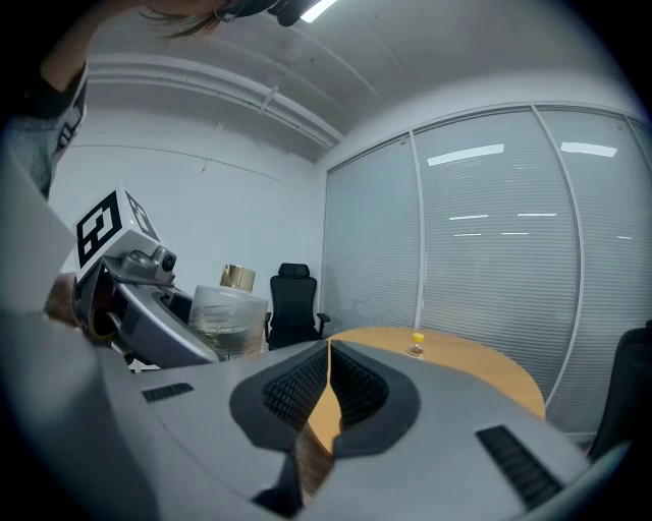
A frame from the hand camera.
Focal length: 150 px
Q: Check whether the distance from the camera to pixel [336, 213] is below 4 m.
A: yes
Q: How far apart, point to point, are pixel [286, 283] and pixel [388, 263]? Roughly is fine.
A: My estimate is 1.1 m.
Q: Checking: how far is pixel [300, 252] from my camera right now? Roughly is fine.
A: Roughly 1.9 m from the viewpoint.
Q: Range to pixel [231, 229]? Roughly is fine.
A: 1.4 m, roughly.
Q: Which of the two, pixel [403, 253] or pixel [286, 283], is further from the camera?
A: It would be pixel [286, 283].
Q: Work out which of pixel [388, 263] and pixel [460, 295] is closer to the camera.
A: Pixel [460, 295] is in front.
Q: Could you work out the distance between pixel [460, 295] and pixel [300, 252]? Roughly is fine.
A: That's roughly 1.6 m.
